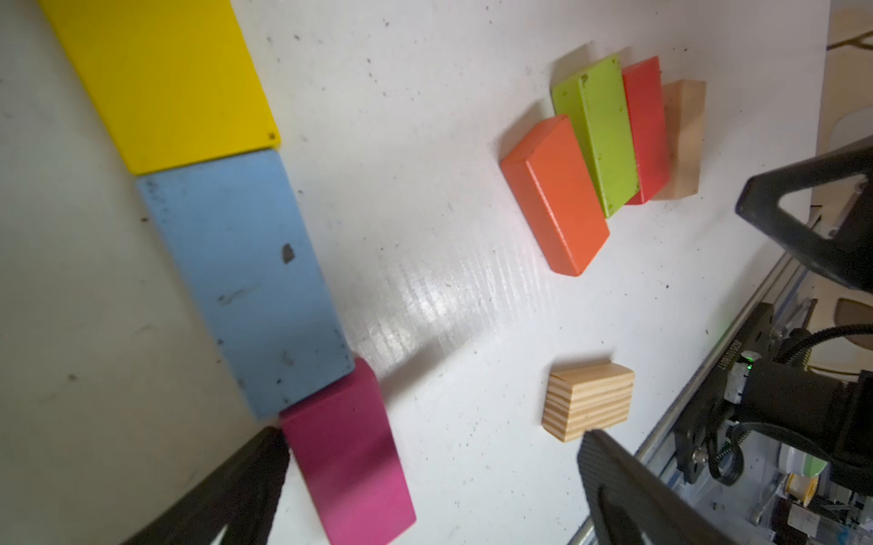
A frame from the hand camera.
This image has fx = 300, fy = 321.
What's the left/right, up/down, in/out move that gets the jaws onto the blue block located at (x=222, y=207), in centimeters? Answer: Left: 4.8 cm, then up: 6.9 cm, then forward: 0.6 cm.
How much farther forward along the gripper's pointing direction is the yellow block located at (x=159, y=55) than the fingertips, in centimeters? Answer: About 1.0 cm.
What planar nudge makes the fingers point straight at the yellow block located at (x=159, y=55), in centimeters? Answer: Left: 5.5 cm, then up: 9.7 cm.
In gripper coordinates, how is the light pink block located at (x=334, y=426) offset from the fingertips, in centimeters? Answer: Left: 3.0 cm, then up: 0.8 cm, then back: 0.1 cm.
